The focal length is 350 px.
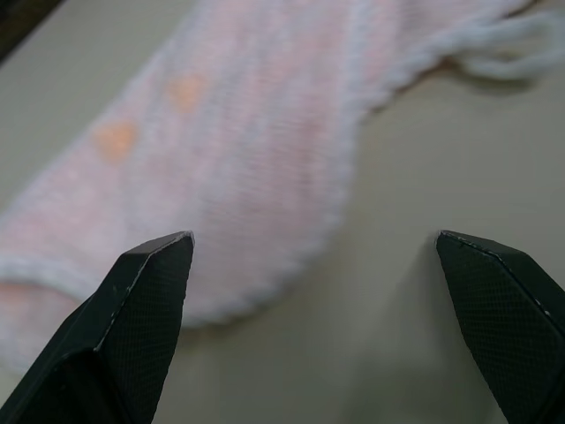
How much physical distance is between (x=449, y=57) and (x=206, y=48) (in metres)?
0.127

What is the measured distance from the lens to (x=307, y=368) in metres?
0.098

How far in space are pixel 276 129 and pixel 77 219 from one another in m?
0.103

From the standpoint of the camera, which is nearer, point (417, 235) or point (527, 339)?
point (527, 339)

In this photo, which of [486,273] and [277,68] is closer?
[486,273]

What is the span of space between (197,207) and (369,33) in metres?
0.094

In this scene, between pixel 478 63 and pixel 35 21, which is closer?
pixel 478 63

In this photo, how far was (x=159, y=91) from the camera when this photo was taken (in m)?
0.191

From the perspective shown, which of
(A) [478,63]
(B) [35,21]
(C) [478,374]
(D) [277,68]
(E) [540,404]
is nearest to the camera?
(E) [540,404]

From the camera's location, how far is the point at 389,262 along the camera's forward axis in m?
0.103

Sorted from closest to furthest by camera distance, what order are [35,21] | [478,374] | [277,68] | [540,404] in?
[540,404] < [478,374] < [277,68] < [35,21]

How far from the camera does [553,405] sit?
6.1 centimetres

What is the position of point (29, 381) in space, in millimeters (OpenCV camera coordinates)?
(-38, 26, 52)

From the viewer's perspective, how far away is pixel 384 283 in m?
0.101

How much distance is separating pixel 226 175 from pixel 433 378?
9.2cm

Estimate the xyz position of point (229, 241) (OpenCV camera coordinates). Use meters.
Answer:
(-0.018, 0.009, 0.116)

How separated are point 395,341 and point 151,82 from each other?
184mm

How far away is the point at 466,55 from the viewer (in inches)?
4.50

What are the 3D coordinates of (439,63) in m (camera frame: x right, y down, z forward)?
(0.054, -0.052, 0.120)

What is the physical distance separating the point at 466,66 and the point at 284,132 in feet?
0.211

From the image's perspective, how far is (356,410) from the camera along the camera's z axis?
9.0 centimetres

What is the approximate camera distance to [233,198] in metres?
0.121

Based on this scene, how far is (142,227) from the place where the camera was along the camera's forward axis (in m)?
0.143
